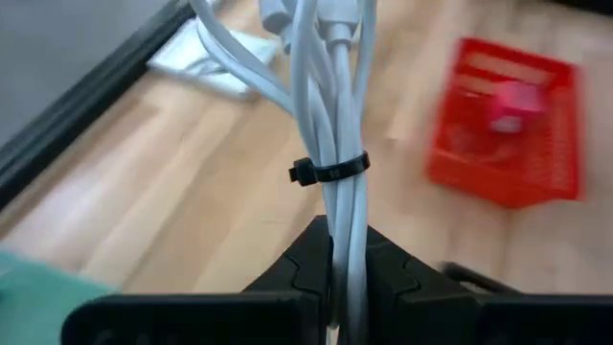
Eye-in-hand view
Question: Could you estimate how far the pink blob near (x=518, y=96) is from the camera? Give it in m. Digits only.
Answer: 0.284

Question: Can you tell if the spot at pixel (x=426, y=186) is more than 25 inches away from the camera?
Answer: nope

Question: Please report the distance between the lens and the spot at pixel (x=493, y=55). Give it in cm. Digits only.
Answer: 29.9

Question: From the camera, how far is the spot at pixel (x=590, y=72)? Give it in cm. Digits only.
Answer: 36.0

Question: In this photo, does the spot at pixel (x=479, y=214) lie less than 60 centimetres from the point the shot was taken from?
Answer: yep

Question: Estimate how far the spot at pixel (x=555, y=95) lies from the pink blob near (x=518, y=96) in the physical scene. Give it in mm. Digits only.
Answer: 38

